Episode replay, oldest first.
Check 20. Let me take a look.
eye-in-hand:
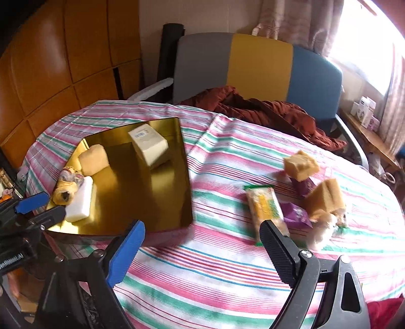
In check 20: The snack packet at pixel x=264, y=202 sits 24.0 cm from the camera.
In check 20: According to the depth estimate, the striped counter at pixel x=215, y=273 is 17.9 cm from the camera.
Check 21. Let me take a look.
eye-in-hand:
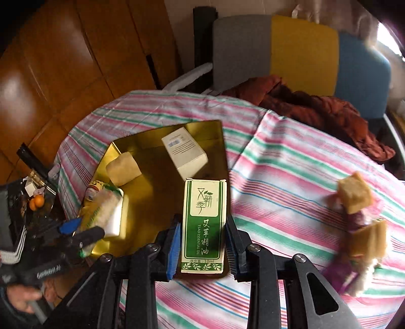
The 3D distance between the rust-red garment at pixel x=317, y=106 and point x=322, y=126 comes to 7.1 cm.
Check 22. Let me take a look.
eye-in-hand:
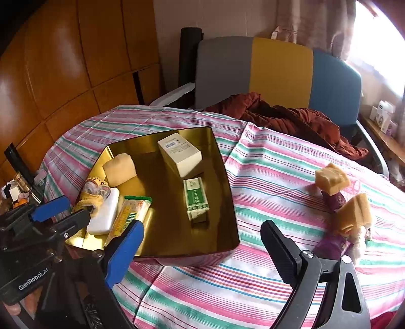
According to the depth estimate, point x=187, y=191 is 24.5 cm from the camera.
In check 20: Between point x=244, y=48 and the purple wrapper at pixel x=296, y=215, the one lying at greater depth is point x=244, y=48.
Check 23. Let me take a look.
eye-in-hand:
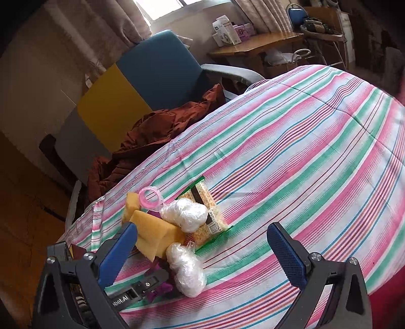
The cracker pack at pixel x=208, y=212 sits 20.7 cm from the camera.
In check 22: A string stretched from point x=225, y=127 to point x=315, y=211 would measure 33.2 cm.
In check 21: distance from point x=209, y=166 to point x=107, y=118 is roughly 57.7 cm
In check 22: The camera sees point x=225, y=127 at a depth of 44.0 cm.
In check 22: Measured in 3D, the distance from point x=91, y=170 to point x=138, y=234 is 27.4 cm.
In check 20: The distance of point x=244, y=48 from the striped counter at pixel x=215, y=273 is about 106.4 cm.
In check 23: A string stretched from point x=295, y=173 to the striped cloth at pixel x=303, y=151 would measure 4.5 cm.
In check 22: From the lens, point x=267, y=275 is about 17.2 cm away.
